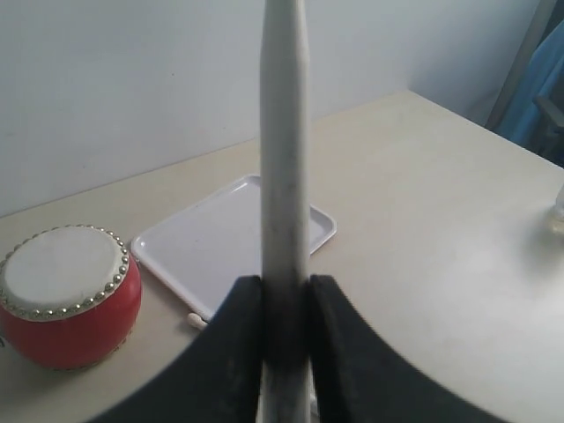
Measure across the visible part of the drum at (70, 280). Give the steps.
Actual span ≈ 14.6 cm
Opposite edges: (70, 226), (70, 368)
Span in the image = 368 − 226 = 142 px
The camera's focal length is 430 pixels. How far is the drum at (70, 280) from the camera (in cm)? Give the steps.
Distance from the camera = focal length × actual span ÷ span in the image = 430 × 14.6 ÷ 142 = 44.2 cm
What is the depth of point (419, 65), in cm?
107.8
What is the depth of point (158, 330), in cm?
50.5
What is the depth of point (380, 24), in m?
0.901
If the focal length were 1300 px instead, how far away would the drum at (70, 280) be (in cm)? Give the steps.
Distance from the camera = focal length × actual span ÷ span in the image = 1300 × 14.6 ÷ 142 = 133.7 cm
